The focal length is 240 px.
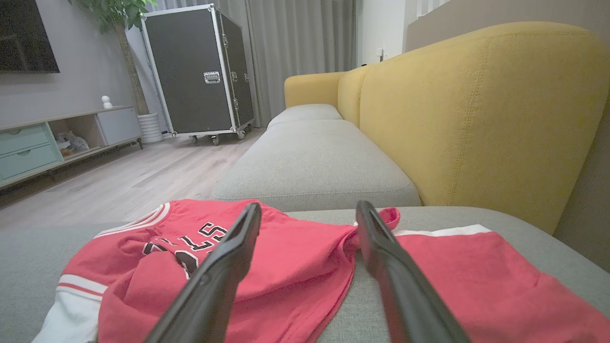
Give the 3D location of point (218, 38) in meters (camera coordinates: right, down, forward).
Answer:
(-0.812, -1.423, 2.159)

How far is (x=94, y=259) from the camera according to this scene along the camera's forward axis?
0.842 ft

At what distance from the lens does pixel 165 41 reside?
2168mm

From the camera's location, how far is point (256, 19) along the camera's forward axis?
3.002 metres

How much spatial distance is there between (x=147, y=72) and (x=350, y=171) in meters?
3.740

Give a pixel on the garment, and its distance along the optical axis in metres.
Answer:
[295,266], 0.239 metres

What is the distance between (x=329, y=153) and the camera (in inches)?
29.97

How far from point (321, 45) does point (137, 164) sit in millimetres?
2632

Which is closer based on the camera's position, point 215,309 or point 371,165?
point 215,309

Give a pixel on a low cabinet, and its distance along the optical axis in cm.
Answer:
[53,142], 172.0 cm

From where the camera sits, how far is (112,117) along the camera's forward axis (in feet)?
7.367

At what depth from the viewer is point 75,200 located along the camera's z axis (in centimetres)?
148.3

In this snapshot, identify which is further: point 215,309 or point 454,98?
point 454,98

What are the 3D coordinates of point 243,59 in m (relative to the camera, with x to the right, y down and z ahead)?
(-0.772, -1.656, 2.934)

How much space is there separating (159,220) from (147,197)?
50.36 inches

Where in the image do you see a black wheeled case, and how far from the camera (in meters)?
(199, 71), 2.272 meters

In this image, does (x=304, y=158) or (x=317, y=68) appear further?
(x=317, y=68)

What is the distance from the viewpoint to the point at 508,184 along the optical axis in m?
0.487

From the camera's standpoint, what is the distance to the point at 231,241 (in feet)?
0.269

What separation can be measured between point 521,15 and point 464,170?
55.9 centimetres

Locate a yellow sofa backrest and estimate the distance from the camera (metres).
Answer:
(476,110), 0.449 metres
